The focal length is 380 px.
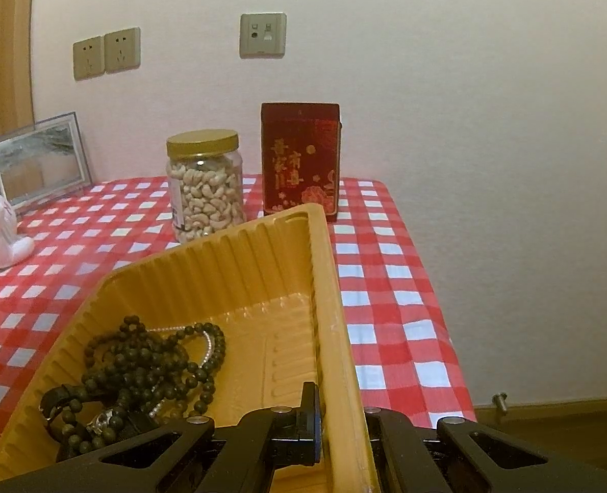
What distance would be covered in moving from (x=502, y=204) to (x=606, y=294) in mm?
478

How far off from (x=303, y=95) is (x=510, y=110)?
0.416m

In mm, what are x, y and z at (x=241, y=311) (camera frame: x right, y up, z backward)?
(-47, -48, -283)

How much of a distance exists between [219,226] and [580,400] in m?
1.344

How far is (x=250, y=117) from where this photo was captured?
717 millimetres

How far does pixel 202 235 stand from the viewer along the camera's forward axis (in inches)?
18.81

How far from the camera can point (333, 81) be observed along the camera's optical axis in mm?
677

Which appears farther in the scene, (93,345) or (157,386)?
(93,345)

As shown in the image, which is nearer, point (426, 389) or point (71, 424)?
point (71, 424)

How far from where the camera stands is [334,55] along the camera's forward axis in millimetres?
655

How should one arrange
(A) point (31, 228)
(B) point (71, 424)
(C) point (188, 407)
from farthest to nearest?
1. (A) point (31, 228)
2. (C) point (188, 407)
3. (B) point (71, 424)

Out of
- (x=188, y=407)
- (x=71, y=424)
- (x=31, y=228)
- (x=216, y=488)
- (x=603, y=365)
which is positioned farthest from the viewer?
(x=603, y=365)

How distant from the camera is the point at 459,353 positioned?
3.102 ft

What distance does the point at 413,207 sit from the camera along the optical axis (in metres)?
0.777

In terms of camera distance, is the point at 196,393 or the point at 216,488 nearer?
the point at 216,488

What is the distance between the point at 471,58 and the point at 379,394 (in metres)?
0.661

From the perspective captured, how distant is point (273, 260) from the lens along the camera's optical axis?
0.273 m

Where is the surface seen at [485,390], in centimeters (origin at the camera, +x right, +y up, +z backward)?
(55.3, -42.5, -100.6)

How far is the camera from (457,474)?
65 mm

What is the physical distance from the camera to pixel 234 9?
24.42 inches

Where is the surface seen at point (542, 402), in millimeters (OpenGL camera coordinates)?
(810, -505, -1028)

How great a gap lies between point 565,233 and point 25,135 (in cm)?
121.1

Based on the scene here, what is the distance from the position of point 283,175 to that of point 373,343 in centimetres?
28.9
